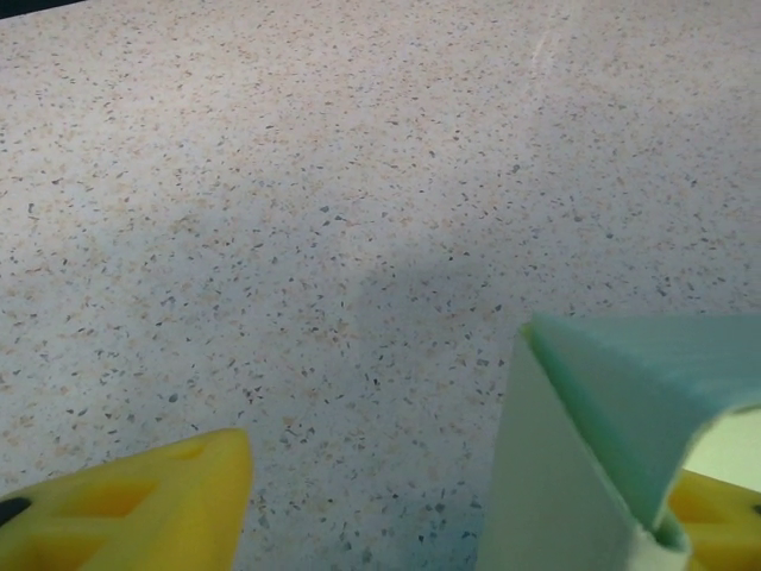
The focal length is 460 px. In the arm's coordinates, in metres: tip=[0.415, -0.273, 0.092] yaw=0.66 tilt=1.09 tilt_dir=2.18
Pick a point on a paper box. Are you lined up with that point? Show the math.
Paper box: at (595, 405)
Where the gripper would land, going straight down: (367, 517)
Error right in the image ~ 0.024 m
Error up in the image ~ -0.003 m
Image right, in the arm's axes = (cos(yaw), sin(yaw)) = (cos(0.66), sin(0.66)) = (0.790, 0.613)
Image up, in the arm's axes = (-sin(yaw), cos(yaw)) = (-0.613, 0.790)
Move = error right * image right + error up * image up = 0.024 * (0.790, 0.613) + (-0.003) * (-0.613, 0.790) = (0.021, 0.012) m
Target = tip + move = (0.415, -0.273) + (0.021, 0.012) = (0.436, -0.261) m
Distance to move = sqrt(0.021**2 + 0.012**2) = 0.024 m
Lined up (within 0.02 m)? 0.024 >= 0.02, so no
